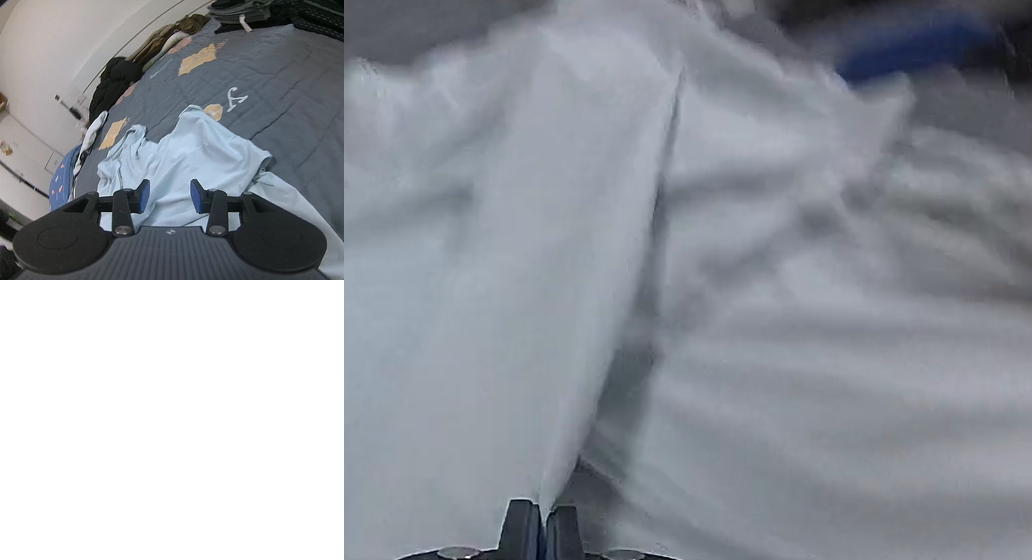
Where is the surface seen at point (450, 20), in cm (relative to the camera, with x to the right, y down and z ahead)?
(-14.9, -17.3, 45.9)

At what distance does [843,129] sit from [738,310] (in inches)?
5.22

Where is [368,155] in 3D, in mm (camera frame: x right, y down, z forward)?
(-146, -60, 325)

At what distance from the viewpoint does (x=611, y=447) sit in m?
0.230

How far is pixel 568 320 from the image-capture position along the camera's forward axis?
0.261 m

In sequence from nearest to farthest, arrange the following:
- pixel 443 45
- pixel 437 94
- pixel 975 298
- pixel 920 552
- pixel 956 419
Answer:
pixel 920 552 < pixel 956 419 < pixel 975 298 < pixel 437 94 < pixel 443 45

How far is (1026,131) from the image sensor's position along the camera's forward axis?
15.46 inches

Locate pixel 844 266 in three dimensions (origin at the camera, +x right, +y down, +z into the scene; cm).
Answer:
(6.2, -0.6, 29.5)

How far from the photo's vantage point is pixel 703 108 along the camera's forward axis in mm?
358

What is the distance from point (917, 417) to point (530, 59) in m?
0.261

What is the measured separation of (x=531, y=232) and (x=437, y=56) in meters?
0.194

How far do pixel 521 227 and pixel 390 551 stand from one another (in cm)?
14.2

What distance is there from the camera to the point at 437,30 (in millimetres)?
447

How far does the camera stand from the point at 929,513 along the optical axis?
217 millimetres

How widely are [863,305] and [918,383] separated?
0.130ft

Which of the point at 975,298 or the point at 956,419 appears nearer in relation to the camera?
the point at 956,419

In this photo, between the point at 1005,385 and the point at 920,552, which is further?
the point at 1005,385

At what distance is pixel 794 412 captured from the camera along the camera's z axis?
0.243 meters

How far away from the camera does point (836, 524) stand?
21.5 centimetres

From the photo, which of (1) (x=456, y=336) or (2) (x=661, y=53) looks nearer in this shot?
(1) (x=456, y=336)

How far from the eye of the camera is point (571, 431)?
0.748ft

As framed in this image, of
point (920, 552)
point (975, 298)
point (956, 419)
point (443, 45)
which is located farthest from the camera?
point (443, 45)

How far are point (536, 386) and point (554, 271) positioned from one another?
0.054 m
